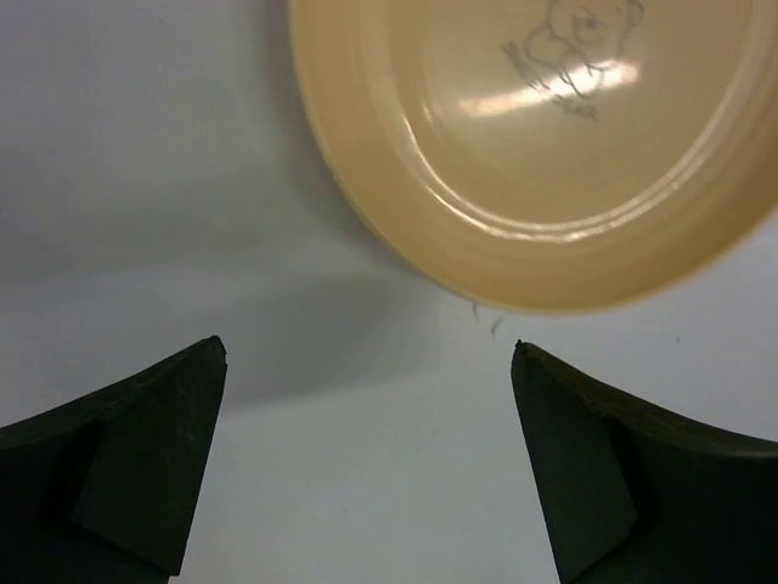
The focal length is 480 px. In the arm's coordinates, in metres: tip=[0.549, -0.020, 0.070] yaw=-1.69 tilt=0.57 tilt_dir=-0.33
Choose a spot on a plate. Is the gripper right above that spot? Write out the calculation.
Plate: pixel (557, 155)
Where the gripper would land: (360, 303)
Offset right in the picture ≈ 0.075 m
Offset up in the picture ≈ 0.057 m
Picture right, in the arm's axes = (cos(yaw), sin(yaw)) = (cos(-1.69), sin(-1.69)) = (-0.119, -0.993)
Picture up, in the arm's axes = (-sin(yaw), cos(yaw)) = (0.993, -0.119)
Move = offset right × picture right + offset up × picture up = 0.075 × (-0.119, -0.993) + 0.057 × (0.993, -0.119) = (0.048, -0.081) m
New position = tip + move = (0.549, -0.020) + (0.048, -0.081) = (0.597, -0.101) m
Length of the move = √(0.048² + (-0.081)²) = 0.094 m
Lined up (within 0.02 m)? 0.094 ≥ 0.02, so no
